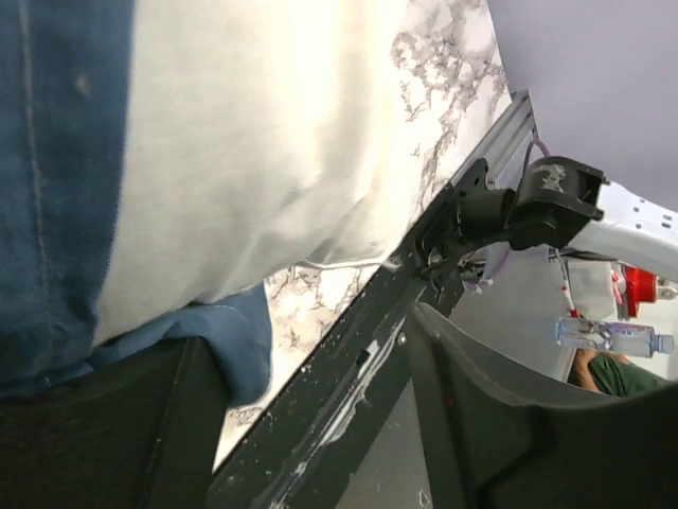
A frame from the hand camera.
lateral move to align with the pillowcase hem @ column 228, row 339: Left 27 mm
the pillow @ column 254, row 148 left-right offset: Left 9 mm
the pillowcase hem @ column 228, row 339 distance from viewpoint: 122 mm
